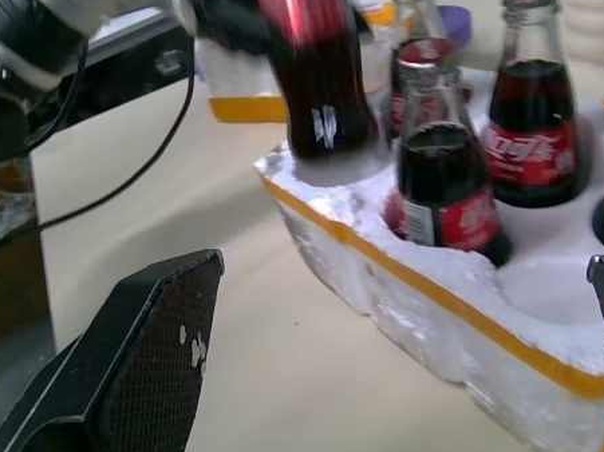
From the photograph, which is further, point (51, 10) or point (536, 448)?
point (51, 10)

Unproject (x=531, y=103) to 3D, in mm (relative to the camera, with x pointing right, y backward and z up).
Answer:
(120, -272, 64)

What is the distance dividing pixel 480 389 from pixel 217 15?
26.6 cm

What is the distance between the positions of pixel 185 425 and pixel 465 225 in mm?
204

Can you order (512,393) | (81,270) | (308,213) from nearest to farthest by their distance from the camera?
(512,393) < (308,213) < (81,270)

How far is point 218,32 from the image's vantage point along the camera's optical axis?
1.100ft

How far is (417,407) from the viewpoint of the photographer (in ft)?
1.024

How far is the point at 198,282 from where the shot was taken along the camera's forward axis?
0.291 feet

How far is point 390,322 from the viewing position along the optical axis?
0.324m

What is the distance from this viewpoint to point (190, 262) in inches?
3.48

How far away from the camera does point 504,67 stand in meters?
0.277

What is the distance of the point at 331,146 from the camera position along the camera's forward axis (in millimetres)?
322

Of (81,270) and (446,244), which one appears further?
(81,270)

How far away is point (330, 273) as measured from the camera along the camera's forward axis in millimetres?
363

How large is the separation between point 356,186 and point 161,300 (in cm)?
24.7

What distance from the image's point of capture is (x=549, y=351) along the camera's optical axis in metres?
0.195

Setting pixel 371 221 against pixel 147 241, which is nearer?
pixel 371 221

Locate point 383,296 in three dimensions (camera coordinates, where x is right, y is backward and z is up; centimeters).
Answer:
(4.8, -30.4, -4.1)

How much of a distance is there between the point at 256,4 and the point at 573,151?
203mm

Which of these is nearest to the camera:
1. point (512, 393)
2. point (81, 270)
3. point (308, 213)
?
point (512, 393)

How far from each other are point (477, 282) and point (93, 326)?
0.191m

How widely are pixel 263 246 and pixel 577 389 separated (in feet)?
1.018

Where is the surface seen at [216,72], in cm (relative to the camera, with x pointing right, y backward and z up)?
(-9.2, -57.7, 16.5)
